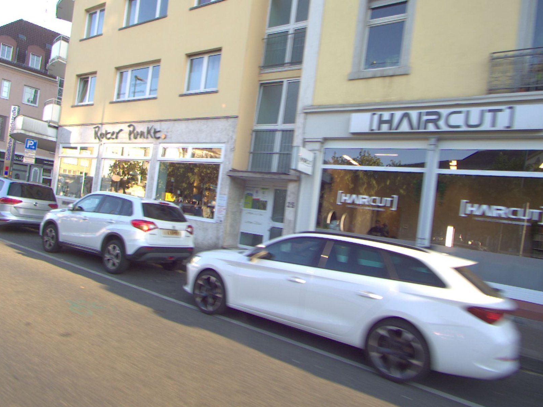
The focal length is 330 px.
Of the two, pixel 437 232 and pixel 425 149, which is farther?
pixel 437 232

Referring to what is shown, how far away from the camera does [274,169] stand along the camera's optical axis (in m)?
11.1

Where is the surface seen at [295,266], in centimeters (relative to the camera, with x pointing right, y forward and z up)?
(32, 434, -79)

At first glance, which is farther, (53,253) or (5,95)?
(5,95)

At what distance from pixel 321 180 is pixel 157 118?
7.22 metres

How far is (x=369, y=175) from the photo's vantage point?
13893 millimetres

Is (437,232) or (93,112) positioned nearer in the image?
(437,232)

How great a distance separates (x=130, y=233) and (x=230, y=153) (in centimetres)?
522

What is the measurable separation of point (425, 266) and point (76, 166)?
1818 cm

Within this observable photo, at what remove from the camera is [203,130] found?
1173 cm

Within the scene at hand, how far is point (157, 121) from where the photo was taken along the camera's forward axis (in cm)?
1299

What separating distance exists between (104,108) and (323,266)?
1421 centimetres

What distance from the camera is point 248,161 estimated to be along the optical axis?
11.6 m

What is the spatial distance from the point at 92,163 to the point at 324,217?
1353 cm

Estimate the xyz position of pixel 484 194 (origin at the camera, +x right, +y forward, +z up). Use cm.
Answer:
(739, 1182, 28)

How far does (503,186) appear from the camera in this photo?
38.1 ft

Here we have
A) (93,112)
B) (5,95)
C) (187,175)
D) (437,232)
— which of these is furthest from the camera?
(5,95)

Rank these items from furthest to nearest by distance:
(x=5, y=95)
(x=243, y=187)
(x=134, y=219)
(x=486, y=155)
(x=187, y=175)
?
(x=5, y=95), (x=187, y=175), (x=243, y=187), (x=486, y=155), (x=134, y=219)

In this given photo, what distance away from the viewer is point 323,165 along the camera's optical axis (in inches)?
378

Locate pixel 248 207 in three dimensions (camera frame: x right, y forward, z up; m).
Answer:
(-0.78, 11.54, -0.13)

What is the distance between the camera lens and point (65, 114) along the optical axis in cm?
1644

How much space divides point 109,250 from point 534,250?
1237 cm

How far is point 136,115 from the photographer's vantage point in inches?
537
